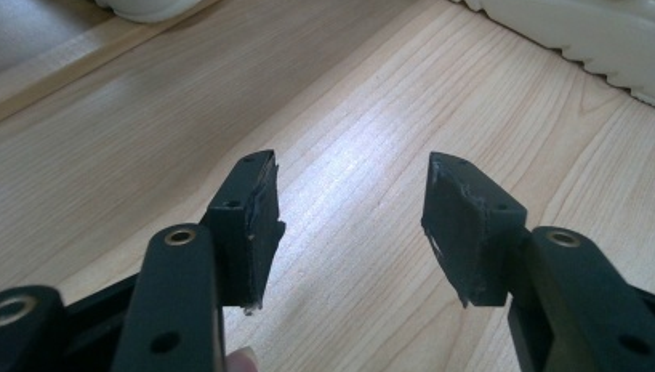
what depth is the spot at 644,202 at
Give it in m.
I'd say 0.174 m.
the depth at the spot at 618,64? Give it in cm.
It's roughly 20.2 cm from the lens.
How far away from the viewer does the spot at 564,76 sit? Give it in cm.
Around 21.6 cm.
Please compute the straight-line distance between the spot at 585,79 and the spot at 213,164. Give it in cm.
23.0 cm or so.
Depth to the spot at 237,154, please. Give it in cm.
17.7 cm from the camera.
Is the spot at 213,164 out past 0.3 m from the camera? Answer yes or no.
no
